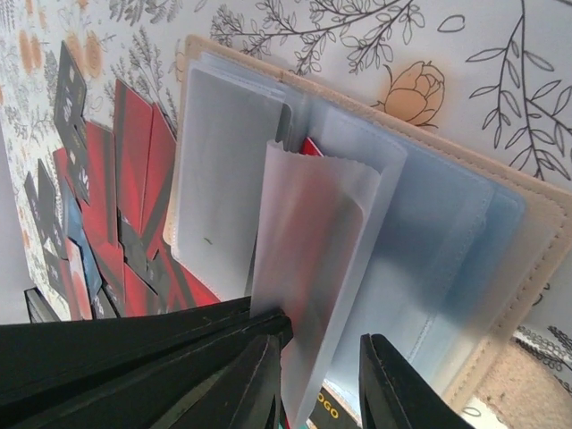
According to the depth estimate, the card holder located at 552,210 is 0.083 m from the camera.
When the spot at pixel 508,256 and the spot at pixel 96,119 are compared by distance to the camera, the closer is the spot at pixel 508,256.
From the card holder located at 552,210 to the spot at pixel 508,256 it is 0.016 m.
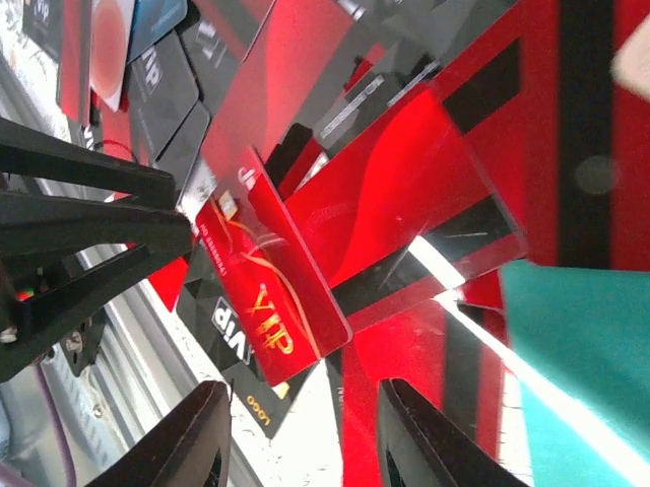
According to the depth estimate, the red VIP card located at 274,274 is 0.171 m from the camera.
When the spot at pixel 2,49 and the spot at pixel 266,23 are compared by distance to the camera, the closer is the spot at pixel 266,23.
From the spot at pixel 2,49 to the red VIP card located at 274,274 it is 0.393 m.
